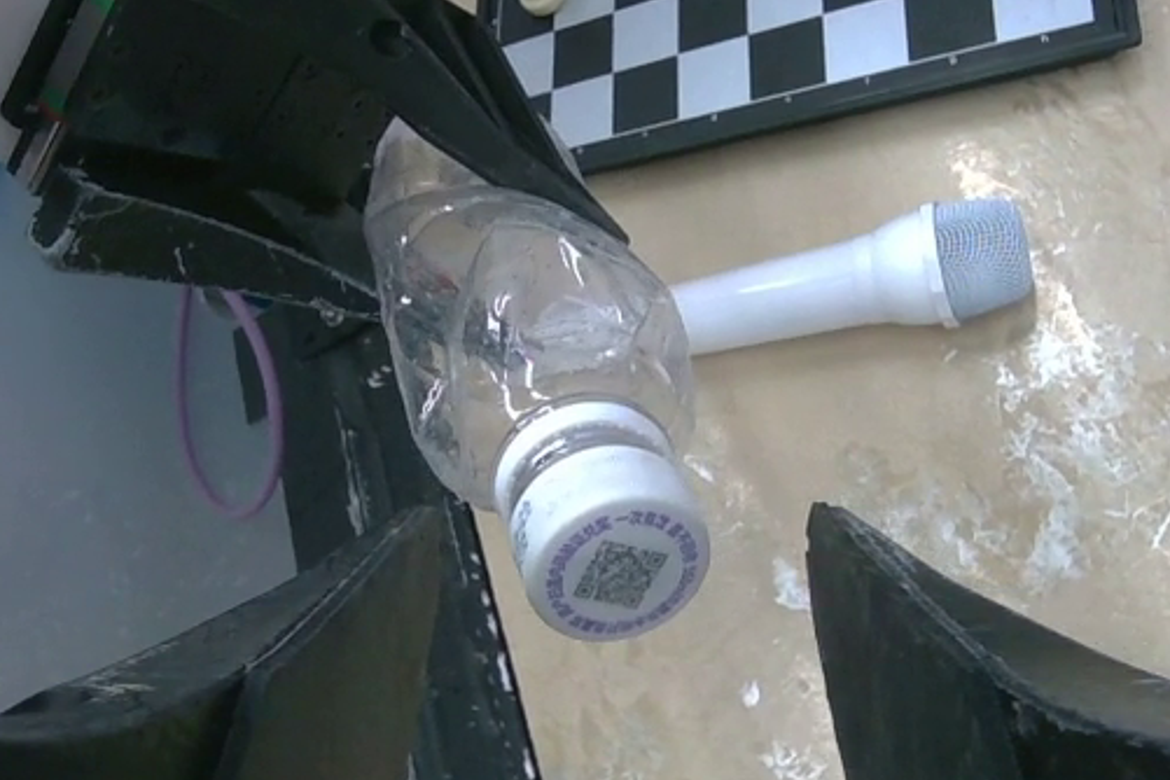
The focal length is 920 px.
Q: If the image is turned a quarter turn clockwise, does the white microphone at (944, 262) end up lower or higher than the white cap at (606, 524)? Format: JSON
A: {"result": "lower"}
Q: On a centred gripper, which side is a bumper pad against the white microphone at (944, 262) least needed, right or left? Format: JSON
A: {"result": "left"}
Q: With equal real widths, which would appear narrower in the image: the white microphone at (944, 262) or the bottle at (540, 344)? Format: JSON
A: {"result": "the white microphone"}
